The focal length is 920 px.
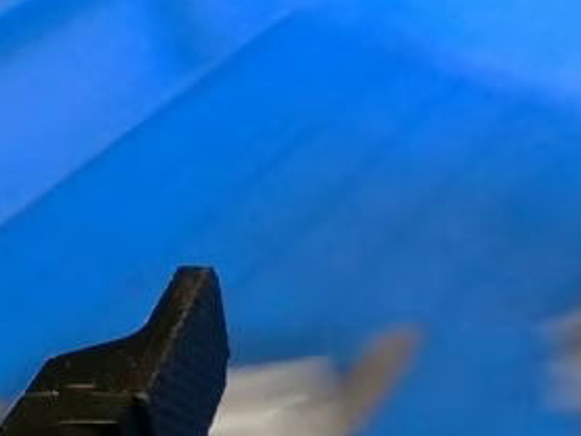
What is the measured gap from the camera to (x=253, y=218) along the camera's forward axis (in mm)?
373

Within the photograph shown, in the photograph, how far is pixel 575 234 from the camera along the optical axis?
0.333 metres

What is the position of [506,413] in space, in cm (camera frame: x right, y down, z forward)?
(7.0, 6.3, 28.7)

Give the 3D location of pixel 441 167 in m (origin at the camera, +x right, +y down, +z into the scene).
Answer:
(0.063, -0.021, 0.373)

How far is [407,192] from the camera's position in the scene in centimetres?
36.7

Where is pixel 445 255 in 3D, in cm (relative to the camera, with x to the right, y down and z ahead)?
(5.9, 1.4, 33.9)

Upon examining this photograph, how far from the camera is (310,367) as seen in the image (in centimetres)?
31.6

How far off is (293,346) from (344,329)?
18 millimetres

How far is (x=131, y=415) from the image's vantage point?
123 mm

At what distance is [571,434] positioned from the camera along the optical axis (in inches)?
10.90

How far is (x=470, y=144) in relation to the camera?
1.245ft

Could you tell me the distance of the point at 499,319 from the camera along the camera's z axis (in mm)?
314

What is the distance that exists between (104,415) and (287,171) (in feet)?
0.895

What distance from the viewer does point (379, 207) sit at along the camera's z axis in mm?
364
